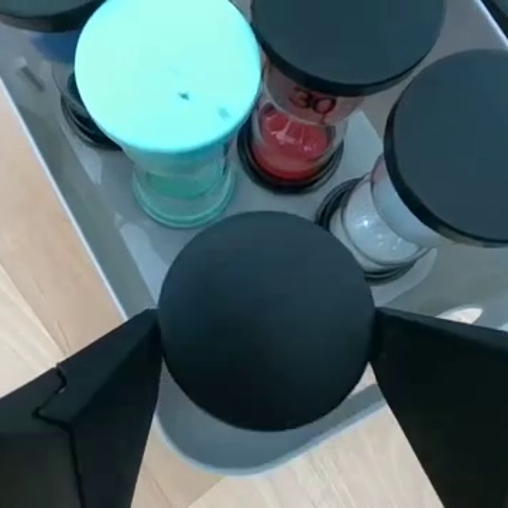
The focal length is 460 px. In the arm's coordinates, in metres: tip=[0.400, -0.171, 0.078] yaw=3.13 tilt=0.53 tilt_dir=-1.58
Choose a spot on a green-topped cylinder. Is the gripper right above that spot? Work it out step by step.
Green-topped cylinder: at (170, 71)
Spot straight below the gripper: (272, 332)
Error right in the image ≈ -0.024 m
Error up in the image ≈ 0.061 m
Image right, in the arm's axes = (cos(yaw), sin(yaw)) = (cos(3.13), sin(3.13)) = (-1.000, 0.012)
Image up, in the arm's axes = (-sin(yaw), cos(yaw)) = (-0.012, -1.000)
Move = error right × image right + error up × image up = -0.024 × (-1.000, 0.012) + 0.061 × (-0.012, -1.000) = (0.023, -0.061) m
Target = tip + move = (0.400, -0.171) + (0.023, -0.061) = (0.423, -0.232) m
Length of the move = √(0.023² + (-0.061)²) = 0.065 m
Lined up (within 0.02 m)? 0.065 ≥ 0.02, so no
